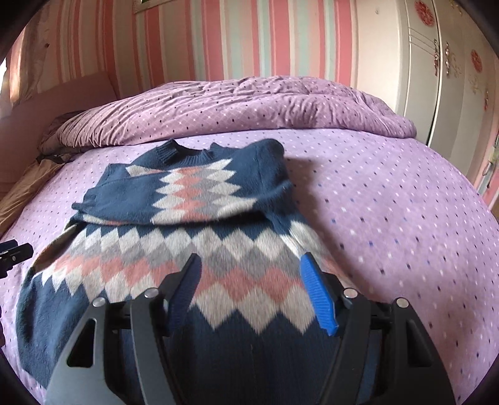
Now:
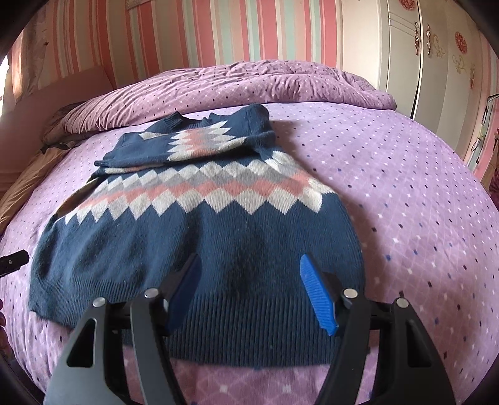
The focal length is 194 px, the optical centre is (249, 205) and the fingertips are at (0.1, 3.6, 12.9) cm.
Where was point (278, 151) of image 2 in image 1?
[298, 222]
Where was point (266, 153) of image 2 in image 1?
[282, 225]
